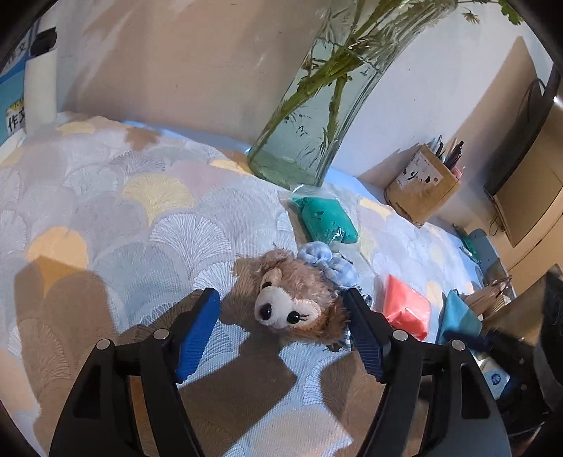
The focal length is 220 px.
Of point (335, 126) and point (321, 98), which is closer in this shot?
point (321, 98)

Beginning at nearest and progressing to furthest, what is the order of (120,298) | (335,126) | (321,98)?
1. (120,298)
2. (321,98)
3. (335,126)

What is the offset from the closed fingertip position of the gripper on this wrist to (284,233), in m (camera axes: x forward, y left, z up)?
(0.045, -0.005, 0.035)

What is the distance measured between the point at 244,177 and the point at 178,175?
0.202 ft

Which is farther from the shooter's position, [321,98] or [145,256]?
[321,98]

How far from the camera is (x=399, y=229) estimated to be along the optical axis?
272 millimetres

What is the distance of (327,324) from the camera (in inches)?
4.19

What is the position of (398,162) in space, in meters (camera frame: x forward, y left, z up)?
(0.321, -0.208, 0.127)

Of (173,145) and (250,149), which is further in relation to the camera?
(250,149)

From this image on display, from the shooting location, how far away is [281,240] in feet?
0.559

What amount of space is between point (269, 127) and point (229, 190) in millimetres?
80

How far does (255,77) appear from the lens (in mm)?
198

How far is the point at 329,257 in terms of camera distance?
0.425 ft

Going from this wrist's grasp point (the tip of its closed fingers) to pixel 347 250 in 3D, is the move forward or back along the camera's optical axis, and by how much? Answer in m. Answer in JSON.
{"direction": "forward", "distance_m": 0.067}

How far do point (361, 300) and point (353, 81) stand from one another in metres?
0.197

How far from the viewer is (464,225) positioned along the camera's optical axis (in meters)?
0.534

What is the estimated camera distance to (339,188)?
0.892ft

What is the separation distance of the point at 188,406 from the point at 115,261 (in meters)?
0.092

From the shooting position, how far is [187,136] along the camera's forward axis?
21.6 centimetres

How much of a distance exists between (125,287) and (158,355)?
2.29 inches

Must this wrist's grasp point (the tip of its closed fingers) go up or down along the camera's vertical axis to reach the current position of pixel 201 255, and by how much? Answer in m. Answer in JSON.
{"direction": "up", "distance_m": 0.022}

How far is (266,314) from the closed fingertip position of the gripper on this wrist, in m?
0.025

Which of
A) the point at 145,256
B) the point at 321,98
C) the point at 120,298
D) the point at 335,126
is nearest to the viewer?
the point at 120,298

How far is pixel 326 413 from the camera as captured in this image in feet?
0.319

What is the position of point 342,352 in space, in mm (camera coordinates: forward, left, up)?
(130, -44, -82)

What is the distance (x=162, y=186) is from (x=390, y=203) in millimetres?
332

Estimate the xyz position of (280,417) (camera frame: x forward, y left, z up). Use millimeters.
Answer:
(89, -1, -101)
